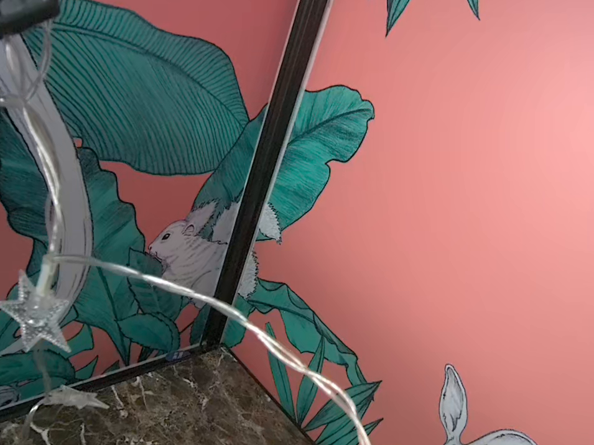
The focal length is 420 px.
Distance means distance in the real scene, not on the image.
A straight line from the spot at pixel (359, 167) to the spot at pixel (555, 45) would be 31.4cm long.
A straight line from the spot at pixel (463, 10) to the spot at pixel (542, 211) would be 27.7cm long.
A straight line from the spot at pixel (349, 278) to the spot at pixel (297, 160) would be 22.2cm long.
From the viewpoint of this photo, the spot at pixel (349, 278) is 71.5cm away.
